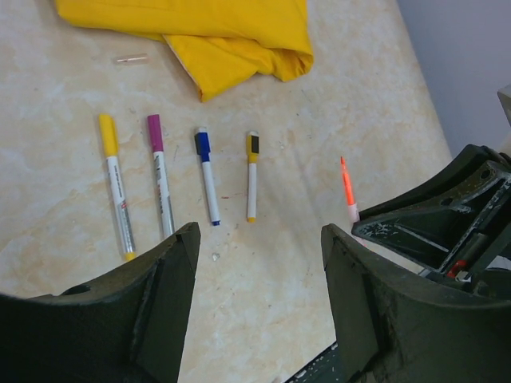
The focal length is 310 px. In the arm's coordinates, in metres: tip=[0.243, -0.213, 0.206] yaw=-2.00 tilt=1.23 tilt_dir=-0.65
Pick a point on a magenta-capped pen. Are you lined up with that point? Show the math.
Magenta-capped pen: at (153, 120)
Where the gripper would land, going straight down: (163, 260)
Offset right in the picture ~ -0.027 m
Offset up in the picture ~ 0.138 m
Picture right, in the arm's axes = (cos(yaw), sin(yaw)) = (cos(-2.00), sin(-2.00)) = (-0.416, -0.909)
Picture up, in the arm's axes = (-sin(yaw), cos(yaw)) = (0.909, -0.416)
Move = offset right * picture right + offset up * picture up = -0.027 * (-0.416, -0.909) + 0.138 * (0.909, -0.416) = (0.137, -0.033) m
Target = tip + move = (0.243, -0.213) + (0.137, -0.033) = (0.380, -0.246) m
Length of the move = sqrt(0.137**2 + (-0.033)**2) = 0.141 m
Lined up (within 0.02 m)? 0.141 >= 0.02, so no
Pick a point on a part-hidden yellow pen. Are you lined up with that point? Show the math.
Part-hidden yellow pen: at (107, 124)
Where the gripper would land, going straight down: (163, 260)
Offset right in the picture ~ -0.068 m
Offset up in the picture ~ 0.123 m
Picture right, in the arm's axes = (cos(yaw), sin(yaw)) = (cos(-2.00), sin(-2.00)) = (-0.416, -0.909)
Picture up, in the arm's axes = (-sin(yaw), cos(yaw)) = (0.909, -0.416)
Move = offset right * picture right + offset up * picture up = -0.068 * (-0.416, -0.909) + 0.123 * (0.909, -0.416) = (0.140, 0.011) m
Target = tip + move = (0.243, -0.213) + (0.140, 0.011) = (0.383, -0.202) m
Length of the move = sqrt(0.140**2 + 0.011**2) = 0.140 m
Lined up (within 0.02 m)? 0.140 >= 0.02, so no
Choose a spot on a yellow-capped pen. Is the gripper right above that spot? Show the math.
Yellow-capped pen: at (252, 139)
Where the gripper would land, going straight down: (163, 260)
Offset right in the picture ~ 0.091 m
Offset up in the picture ~ 0.147 m
Picture right, in the arm's axes = (cos(yaw), sin(yaw)) = (cos(-2.00), sin(-2.00)) = (-0.416, -0.909)
Picture up, in the arm's axes = (-sin(yaw), cos(yaw)) = (0.909, -0.416)
Move = offset right * picture right + offset up * picture up = 0.091 * (-0.416, -0.909) + 0.147 * (0.909, -0.416) = (0.096, -0.144) m
Target = tip + move = (0.243, -0.213) + (0.096, -0.144) = (0.339, -0.357) m
Length of the move = sqrt(0.096**2 + (-0.144)**2) = 0.173 m
Lined up (within 0.02 m)? 0.173 >= 0.02, so no
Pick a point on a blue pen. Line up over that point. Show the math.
Blue pen: at (201, 137)
Where the gripper would land, going straight down: (163, 260)
Offset right in the picture ~ 0.026 m
Offset up in the picture ~ 0.132 m
Picture right, in the arm's axes = (cos(yaw), sin(yaw)) = (cos(-2.00), sin(-2.00)) = (-0.416, -0.909)
Picture up, in the arm's axes = (-sin(yaw), cos(yaw)) = (0.909, -0.416)
Move = offset right * picture right + offset up * picture up = 0.026 * (-0.416, -0.909) + 0.132 * (0.909, -0.416) = (0.109, -0.079) m
Target = tip + move = (0.243, -0.213) + (0.109, -0.079) = (0.352, -0.292) m
Length of the move = sqrt(0.109**2 + (-0.079)**2) = 0.135 m
Lined up before the move (within 0.02 m)? 0.135 >= 0.02, so no
